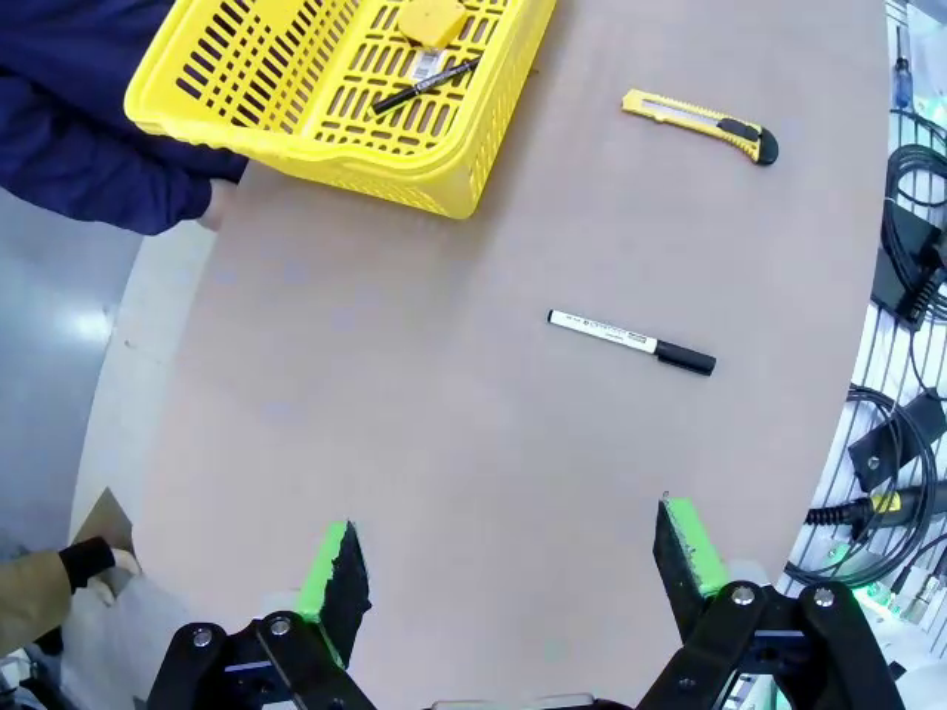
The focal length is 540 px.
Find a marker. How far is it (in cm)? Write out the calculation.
Pixel: (669, 354)
Opposite edges: (550, 313), (714, 368)
Apparent span = √((714 − 550)² + (368 − 313)²) = 173 px
True span ≈ 13.8 cm
Distance = focal length × true span / apparent span = 540 × 13.8 / 173 = 43.1 cm
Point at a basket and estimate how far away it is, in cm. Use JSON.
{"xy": [274, 82], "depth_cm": 40.4}
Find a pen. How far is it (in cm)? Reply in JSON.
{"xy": [406, 95], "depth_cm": 44.3}
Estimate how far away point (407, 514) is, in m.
0.432
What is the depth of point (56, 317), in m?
1.626
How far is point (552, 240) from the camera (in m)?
0.428
